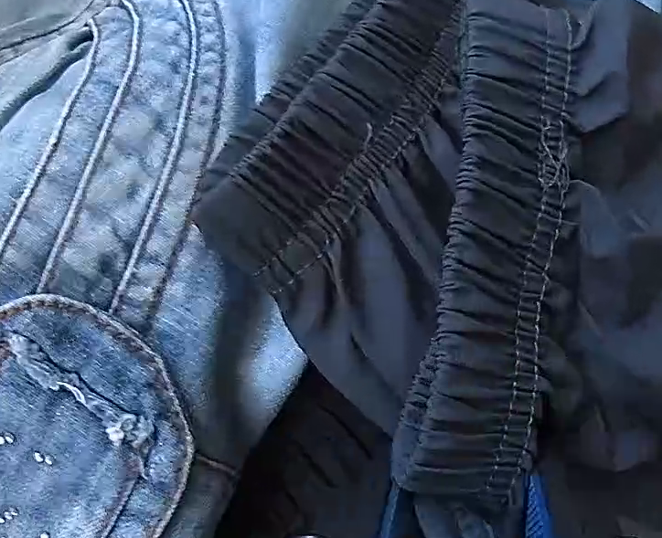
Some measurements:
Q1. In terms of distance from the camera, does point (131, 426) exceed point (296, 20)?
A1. no

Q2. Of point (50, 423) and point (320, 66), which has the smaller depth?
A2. point (50, 423)

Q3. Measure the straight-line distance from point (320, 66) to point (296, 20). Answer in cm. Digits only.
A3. 2.1

